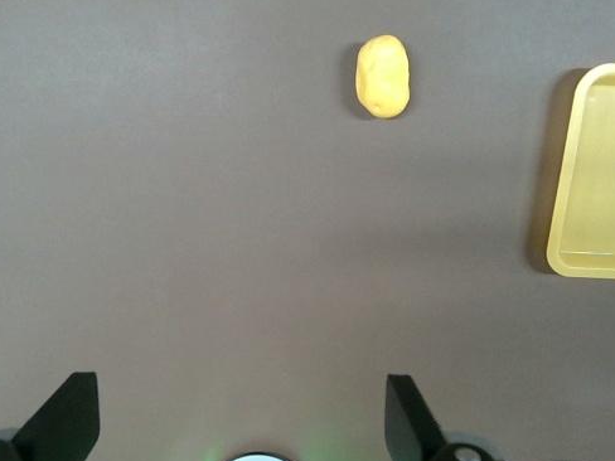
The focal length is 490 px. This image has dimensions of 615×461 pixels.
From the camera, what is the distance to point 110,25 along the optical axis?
57.7 centimetres

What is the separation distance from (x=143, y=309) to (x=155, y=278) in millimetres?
50

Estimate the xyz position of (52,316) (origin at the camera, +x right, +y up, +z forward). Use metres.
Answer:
(-0.364, -0.123, 0.672)

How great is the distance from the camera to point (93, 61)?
58.7 centimetres

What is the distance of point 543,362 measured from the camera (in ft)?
2.268

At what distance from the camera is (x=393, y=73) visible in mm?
547

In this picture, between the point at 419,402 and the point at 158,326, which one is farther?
the point at 158,326

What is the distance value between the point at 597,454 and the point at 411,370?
0.297 m

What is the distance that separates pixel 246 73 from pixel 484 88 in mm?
290

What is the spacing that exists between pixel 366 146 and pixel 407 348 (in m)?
0.283

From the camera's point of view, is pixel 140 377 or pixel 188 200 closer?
pixel 188 200

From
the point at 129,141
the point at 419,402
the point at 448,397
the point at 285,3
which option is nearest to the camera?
the point at 419,402

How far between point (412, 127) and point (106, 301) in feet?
1.550

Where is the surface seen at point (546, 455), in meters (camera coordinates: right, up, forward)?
(0.342, -0.323, 0.727)

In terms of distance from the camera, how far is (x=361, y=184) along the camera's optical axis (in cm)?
62.9

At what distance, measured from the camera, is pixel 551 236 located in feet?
2.045

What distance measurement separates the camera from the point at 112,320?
0.673 m

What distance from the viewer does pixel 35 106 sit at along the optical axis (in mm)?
600

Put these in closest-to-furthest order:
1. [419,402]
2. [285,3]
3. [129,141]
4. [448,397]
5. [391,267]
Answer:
[419,402] < [285,3] < [129,141] < [391,267] < [448,397]

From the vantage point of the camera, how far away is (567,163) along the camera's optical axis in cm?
60.8

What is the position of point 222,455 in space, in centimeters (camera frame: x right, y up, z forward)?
(-12.8, -33.8, 72.8)

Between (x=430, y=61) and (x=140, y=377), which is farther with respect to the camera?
(x=140, y=377)

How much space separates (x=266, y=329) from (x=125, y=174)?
11.13 inches
